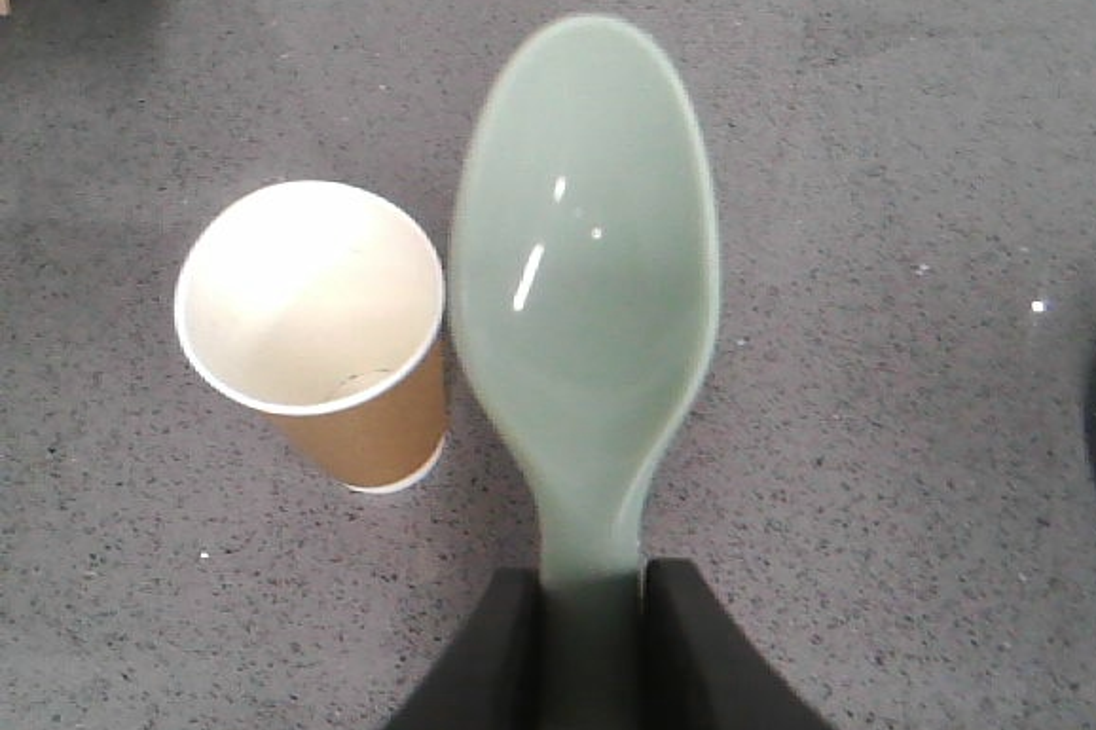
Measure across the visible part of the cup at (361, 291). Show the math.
Real size ~ 8.6 cm
Edges: (268, 415), (414, 222)
Apparent size = sqrt((414 - 268)**2 + (415 - 222)**2) = 242 px
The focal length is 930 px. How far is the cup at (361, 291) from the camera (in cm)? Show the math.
Depth = focal length * real size / apparent size = 930 * 8.6 / 242 = 33.0 cm
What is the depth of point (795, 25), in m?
0.536
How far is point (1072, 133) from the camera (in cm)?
50.2
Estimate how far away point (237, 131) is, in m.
0.505
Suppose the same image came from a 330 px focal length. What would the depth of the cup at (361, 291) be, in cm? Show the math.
Depth = focal length * real size / apparent size = 330 * 8.6 / 242 = 11.7 cm
